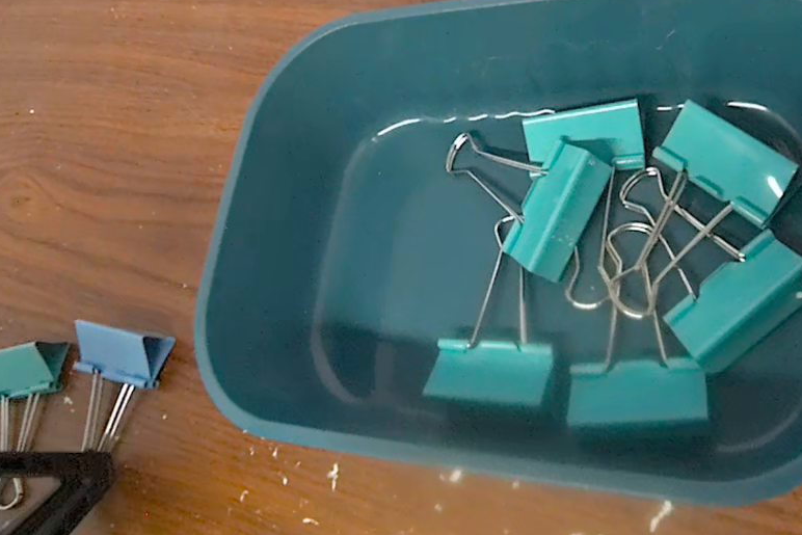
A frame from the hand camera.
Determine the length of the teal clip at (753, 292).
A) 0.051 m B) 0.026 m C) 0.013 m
A
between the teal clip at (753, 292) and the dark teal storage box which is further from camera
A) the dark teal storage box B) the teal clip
A
